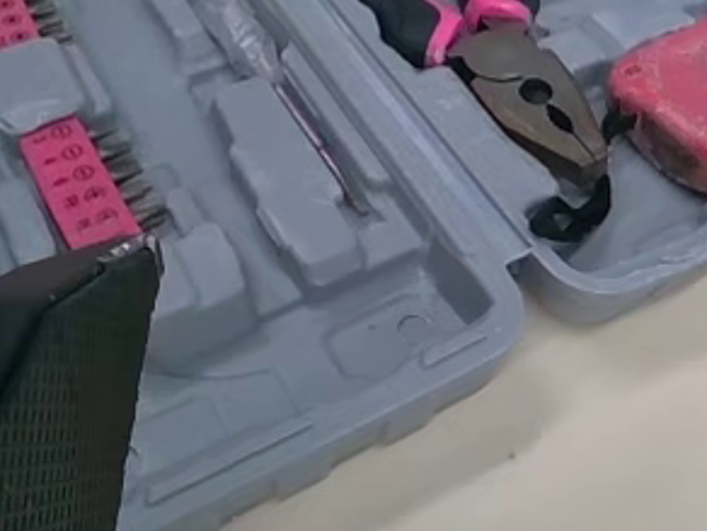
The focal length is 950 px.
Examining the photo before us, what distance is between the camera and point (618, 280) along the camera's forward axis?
219 mm

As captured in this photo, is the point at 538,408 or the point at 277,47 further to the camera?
the point at 277,47

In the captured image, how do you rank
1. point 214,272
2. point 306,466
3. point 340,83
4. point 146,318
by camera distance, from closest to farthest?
1. point 146,318
2. point 306,466
3. point 214,272
4. point 340,83

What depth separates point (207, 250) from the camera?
22.6 cm

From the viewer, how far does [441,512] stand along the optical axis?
0.661ft

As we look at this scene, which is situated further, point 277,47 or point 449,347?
point 277,47

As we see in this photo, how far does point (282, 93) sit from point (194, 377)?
0.285ft

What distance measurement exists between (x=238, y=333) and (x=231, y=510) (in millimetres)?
40

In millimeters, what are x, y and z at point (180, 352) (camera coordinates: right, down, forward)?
(-38, 19, 216)

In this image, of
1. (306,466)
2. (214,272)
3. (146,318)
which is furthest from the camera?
(214,272)

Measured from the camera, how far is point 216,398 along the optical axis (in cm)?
21.2

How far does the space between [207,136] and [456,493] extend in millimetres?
112

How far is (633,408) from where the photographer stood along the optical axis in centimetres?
21.5

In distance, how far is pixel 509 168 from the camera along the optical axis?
0.24m

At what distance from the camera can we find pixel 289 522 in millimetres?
201

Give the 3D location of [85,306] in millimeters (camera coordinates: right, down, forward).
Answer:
(-23, 3, 83)

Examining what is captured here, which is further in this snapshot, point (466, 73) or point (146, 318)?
point (466, 73)

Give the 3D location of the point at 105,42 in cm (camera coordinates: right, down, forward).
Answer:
(-7.2, -6.4, 27.5)

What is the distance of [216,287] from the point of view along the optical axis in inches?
8.69

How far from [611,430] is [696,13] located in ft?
0.47

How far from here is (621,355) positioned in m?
0.22

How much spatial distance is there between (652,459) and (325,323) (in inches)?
3.06

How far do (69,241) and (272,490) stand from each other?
0.252ft
